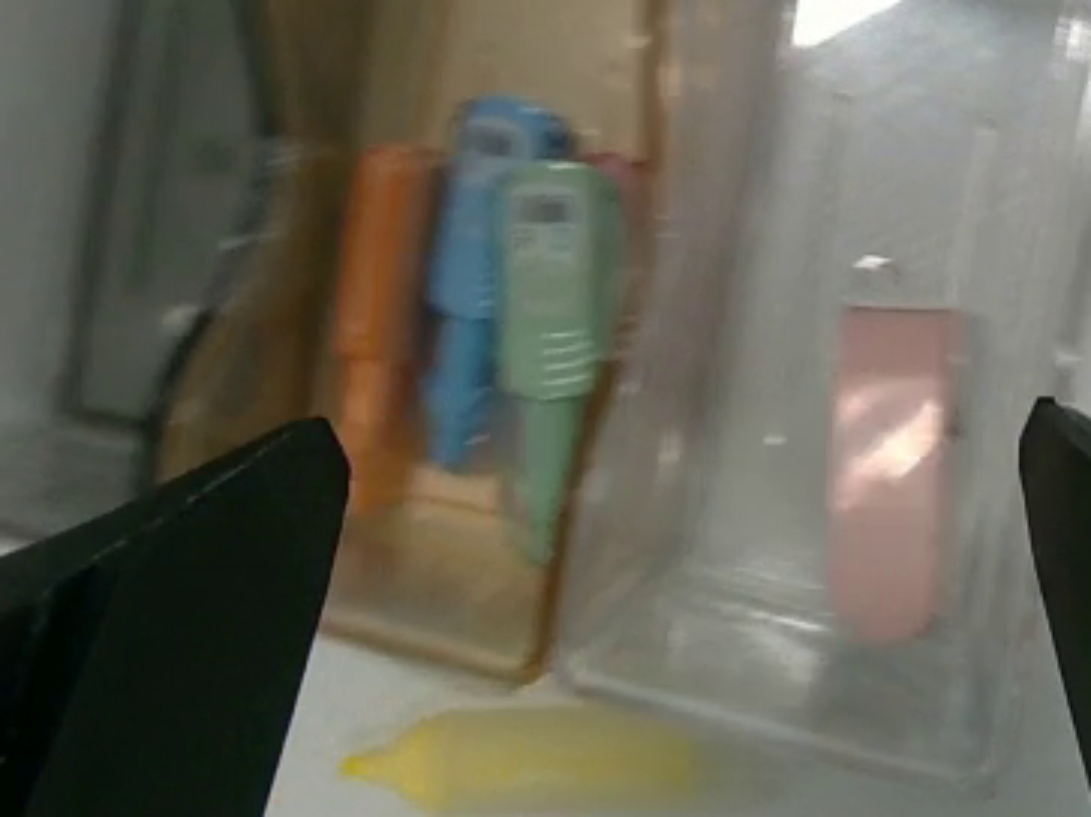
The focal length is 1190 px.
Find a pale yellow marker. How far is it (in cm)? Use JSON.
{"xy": [479, 758], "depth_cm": 26.8}
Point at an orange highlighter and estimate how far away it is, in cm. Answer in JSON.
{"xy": [392, 199], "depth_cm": 25.4}
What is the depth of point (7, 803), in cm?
8.0
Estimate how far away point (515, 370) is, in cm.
24.7
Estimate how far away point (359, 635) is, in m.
0.215
